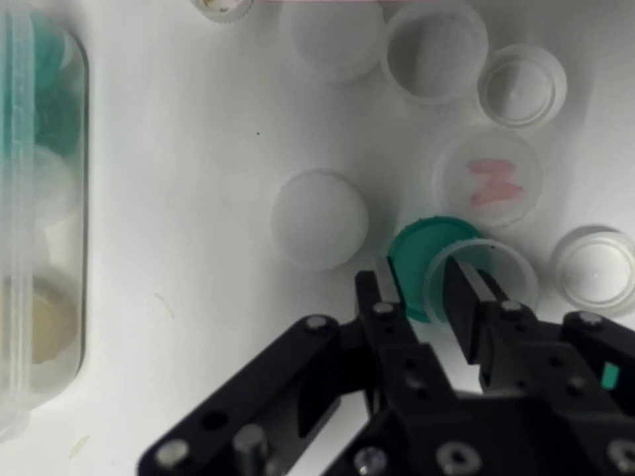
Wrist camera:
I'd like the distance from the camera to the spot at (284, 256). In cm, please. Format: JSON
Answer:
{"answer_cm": 19}
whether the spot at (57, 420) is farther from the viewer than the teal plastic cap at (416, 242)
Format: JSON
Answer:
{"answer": true}
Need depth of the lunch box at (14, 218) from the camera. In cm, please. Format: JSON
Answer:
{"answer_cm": 17}
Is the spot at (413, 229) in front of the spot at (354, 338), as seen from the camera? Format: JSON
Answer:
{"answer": false}
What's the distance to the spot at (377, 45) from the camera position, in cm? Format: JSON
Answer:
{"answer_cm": 18}
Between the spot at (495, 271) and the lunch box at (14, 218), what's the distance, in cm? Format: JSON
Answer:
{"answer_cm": 18}
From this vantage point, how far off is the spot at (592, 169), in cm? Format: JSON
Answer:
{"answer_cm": 17}
